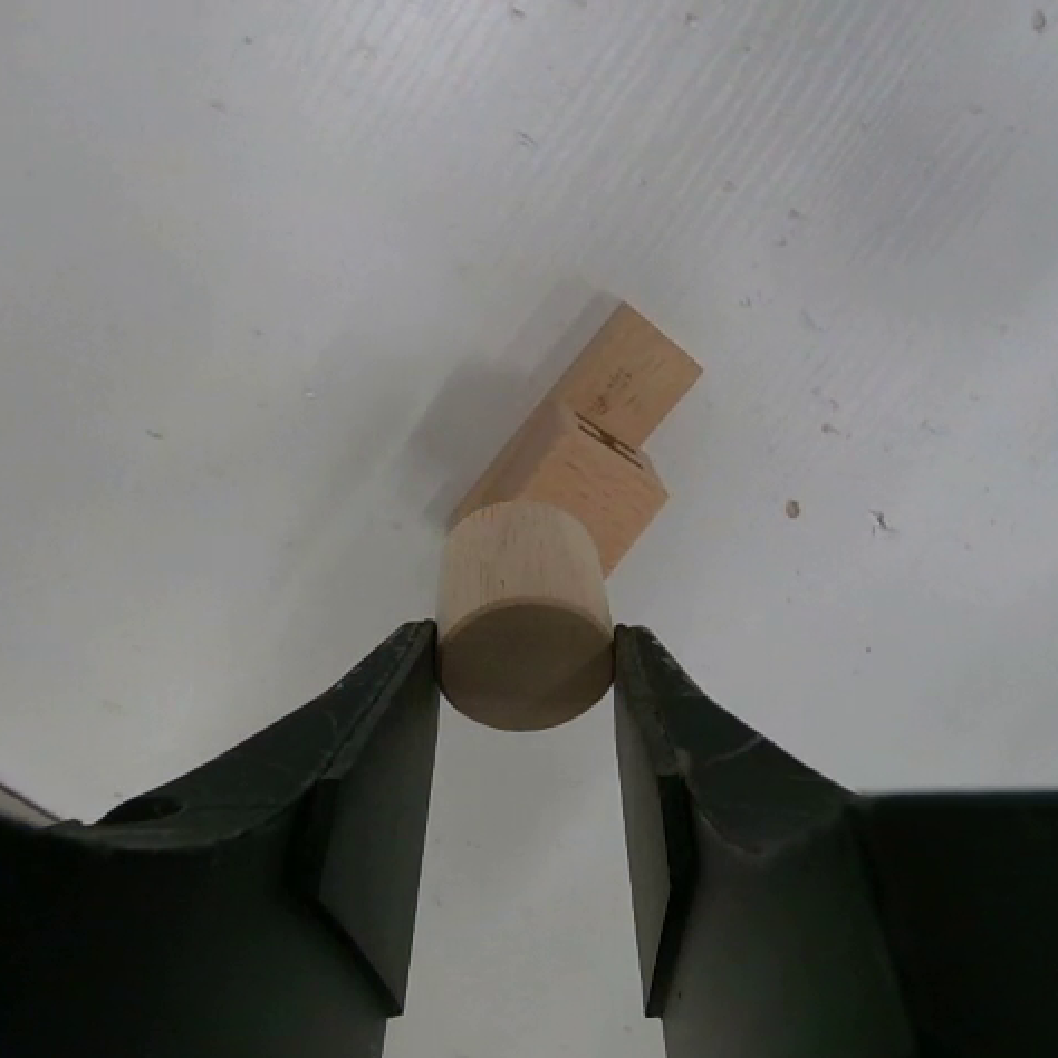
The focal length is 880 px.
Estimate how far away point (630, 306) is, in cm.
21.5
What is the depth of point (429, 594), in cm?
25.1
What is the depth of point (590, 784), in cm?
28.5
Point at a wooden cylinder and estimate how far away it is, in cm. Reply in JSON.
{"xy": [523, 614], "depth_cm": 13.4}
